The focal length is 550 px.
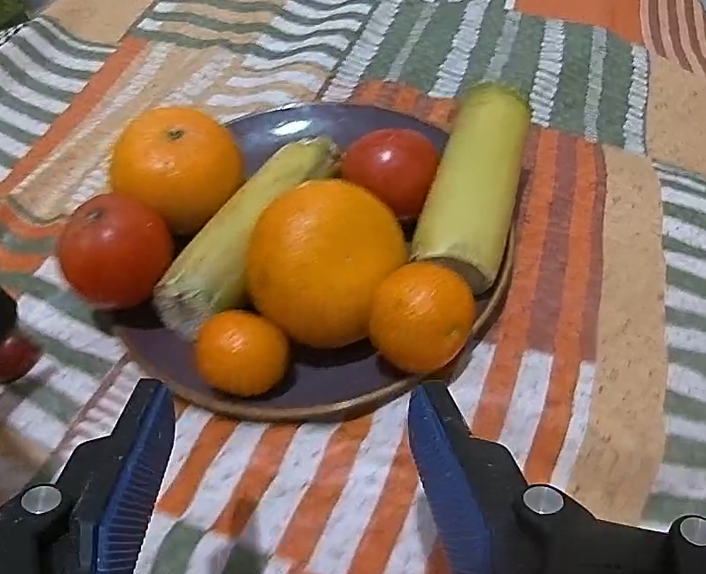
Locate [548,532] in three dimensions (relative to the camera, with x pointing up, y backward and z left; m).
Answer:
(-0.036, -0.072, -0.030)

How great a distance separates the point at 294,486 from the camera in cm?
18.1

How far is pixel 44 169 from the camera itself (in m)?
0.306

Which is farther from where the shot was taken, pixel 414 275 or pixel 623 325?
pixel 623 325

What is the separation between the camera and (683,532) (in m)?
0.068

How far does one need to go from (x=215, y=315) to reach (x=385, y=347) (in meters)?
0.063

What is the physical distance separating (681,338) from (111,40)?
0.453 m

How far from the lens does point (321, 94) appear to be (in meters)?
0.343

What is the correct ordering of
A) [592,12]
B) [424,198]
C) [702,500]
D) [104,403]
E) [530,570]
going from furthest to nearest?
[592,12] > [424,198] > [104,403] > [702,500] > [530,570]

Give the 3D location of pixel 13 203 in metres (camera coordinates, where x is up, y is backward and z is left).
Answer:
(0.050, -0.287, 0.206)

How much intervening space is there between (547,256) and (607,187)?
0.070 metres

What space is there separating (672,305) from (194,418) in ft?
0.708

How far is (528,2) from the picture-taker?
0.388 metres

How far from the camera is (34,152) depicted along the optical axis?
331 millimetres

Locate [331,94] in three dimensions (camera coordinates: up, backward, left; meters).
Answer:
(0.125, -0.342, 0.012)

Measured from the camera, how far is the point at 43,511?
0.069 m

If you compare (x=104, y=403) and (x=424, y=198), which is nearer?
(x=104, y=403)

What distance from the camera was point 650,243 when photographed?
25.1 centimetres

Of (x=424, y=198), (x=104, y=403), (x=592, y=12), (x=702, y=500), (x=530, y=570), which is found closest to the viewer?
(x=530, y=570)

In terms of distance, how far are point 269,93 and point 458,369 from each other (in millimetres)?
224

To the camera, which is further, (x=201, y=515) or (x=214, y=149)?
(x=214, y=149)

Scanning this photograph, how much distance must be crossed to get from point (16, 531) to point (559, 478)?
174mm

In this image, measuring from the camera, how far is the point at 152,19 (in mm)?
402
